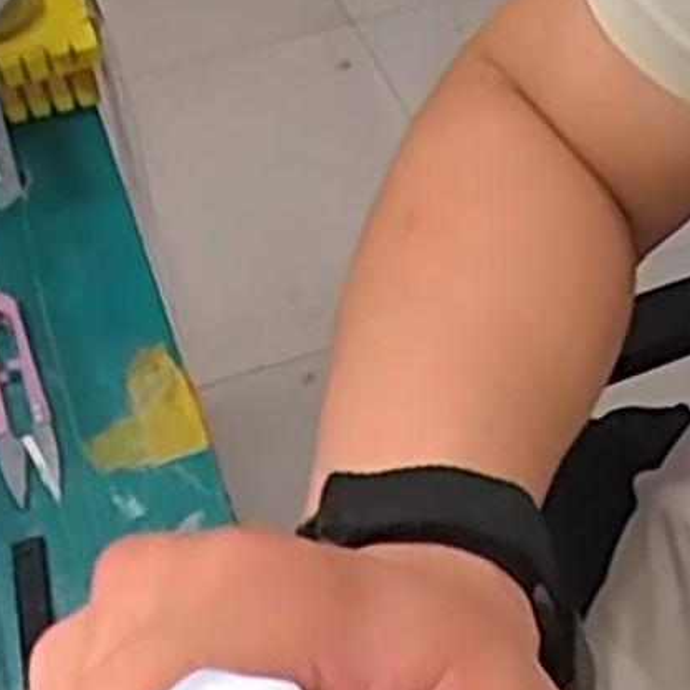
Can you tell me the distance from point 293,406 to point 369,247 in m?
0.93

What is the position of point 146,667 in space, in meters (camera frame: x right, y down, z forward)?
(-0.027, 0.044, 0.179)

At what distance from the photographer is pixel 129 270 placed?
55.1 cm

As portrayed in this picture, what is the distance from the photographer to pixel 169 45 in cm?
148.9

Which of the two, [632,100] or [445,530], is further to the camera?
[632,100]

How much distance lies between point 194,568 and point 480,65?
0.26 meters

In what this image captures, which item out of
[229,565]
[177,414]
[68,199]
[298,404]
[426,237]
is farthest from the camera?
[298,404]

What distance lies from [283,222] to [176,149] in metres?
0.14

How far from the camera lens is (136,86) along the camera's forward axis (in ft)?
4.63

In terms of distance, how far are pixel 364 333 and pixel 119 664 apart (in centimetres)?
18.7

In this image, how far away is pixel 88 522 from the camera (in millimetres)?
460

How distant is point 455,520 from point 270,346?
3.451 feet

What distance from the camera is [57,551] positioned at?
45.1cm

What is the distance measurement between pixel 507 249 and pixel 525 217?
1.2 centimetres

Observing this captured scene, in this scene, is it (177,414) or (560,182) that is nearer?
(560,182)

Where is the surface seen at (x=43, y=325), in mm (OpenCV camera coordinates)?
(-121, -8, 520)

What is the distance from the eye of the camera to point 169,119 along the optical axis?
141.2 centimetres

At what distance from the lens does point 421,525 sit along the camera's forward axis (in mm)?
277

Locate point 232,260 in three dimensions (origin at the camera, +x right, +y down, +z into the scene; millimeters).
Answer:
(-116, -87, 1335)

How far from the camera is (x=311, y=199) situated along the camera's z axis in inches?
56.26

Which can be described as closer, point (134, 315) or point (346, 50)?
point (134, 315)

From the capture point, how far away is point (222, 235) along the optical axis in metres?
1.34

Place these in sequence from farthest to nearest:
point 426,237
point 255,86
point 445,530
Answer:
point 255,86, point 426,237, point 445,530
